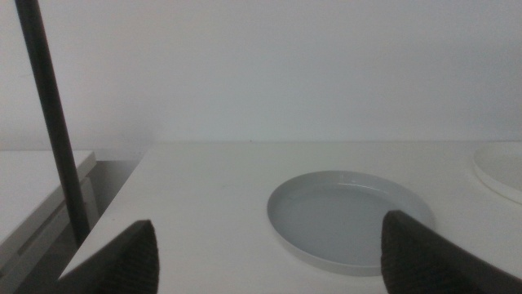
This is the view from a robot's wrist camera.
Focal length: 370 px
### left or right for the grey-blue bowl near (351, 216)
right

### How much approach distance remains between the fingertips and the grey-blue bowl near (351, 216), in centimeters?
roughly 26.8 centimeters

